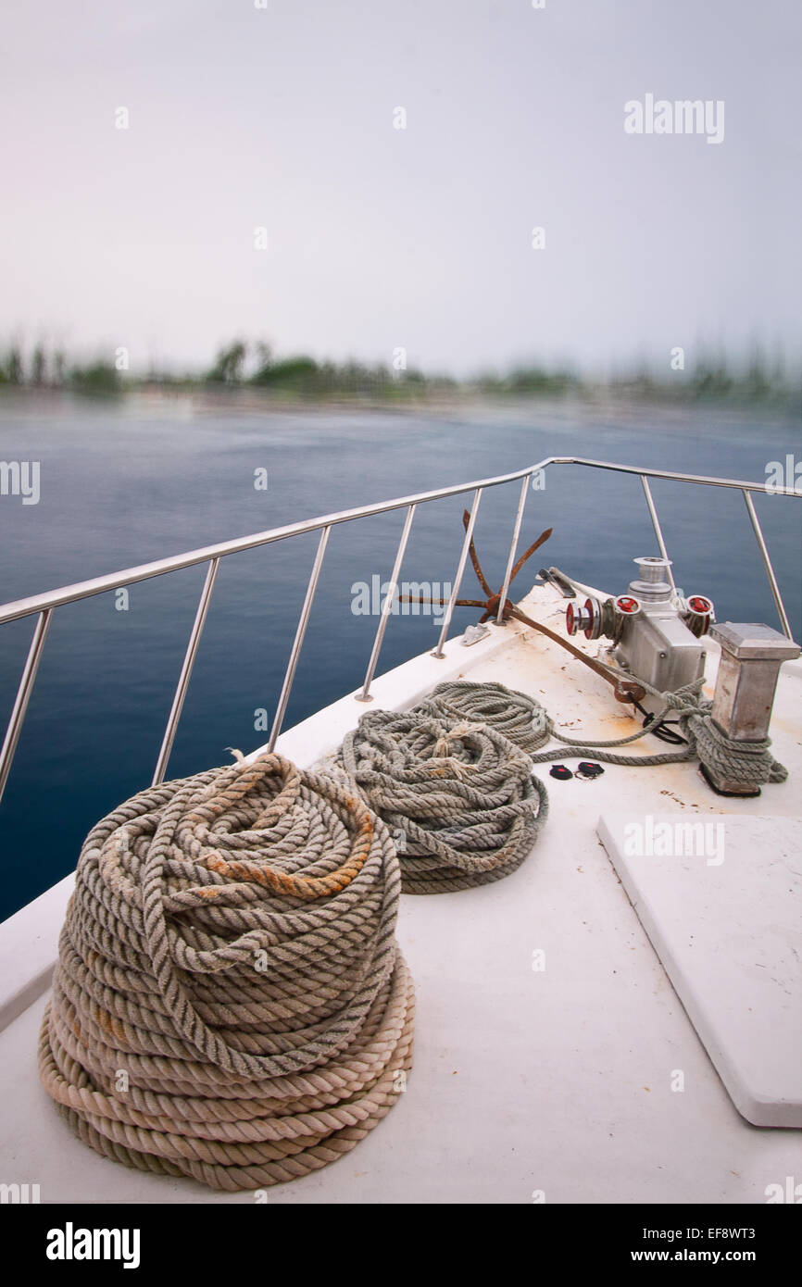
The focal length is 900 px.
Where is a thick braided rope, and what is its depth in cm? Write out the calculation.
Pixel: (230, 979)
Edges: (191, 1175), (280, 758)
Span in pixels = sqrt((280 - 191)^2 + (1175 - 758)^2) = 426 px
Real span: about 64.1 cm
Depth = focal length * real span / span in pixels = 900 * 64.1 / 426 = 135.4 cm
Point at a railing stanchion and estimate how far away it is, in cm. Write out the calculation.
Pixel: (299, 637)
Edges: (270, 748), (330, 524)
Span in pixels = sqrt((330 - 270)^2 + (748 - 524)^2) = 232 px
Real span: about 56.3 cm
Depth = focal length * real span / span in pixels = 900 * 56.3 / 232 = 218.4 cm
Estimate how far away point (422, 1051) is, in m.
1.534
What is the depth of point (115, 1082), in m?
1.341
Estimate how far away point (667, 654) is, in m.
2.592
